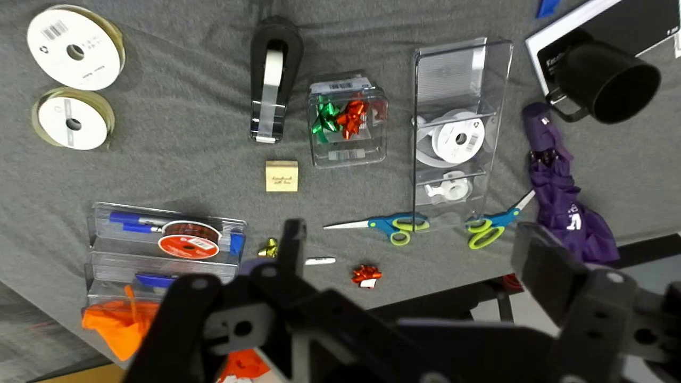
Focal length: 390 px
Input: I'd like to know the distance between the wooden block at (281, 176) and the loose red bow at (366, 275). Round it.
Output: About 13 inches.
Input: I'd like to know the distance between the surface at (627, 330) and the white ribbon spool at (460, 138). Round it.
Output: About 22 inches.
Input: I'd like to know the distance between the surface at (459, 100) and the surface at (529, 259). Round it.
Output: About 20 inches.
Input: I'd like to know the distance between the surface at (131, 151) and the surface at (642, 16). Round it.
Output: About 30 inches.
